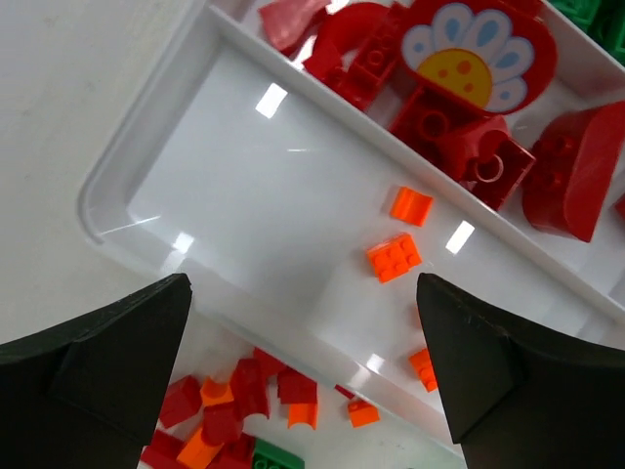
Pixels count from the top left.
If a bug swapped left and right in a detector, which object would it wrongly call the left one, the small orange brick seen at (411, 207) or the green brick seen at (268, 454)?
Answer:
the small orange brick
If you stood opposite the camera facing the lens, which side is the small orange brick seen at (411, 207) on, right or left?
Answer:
left
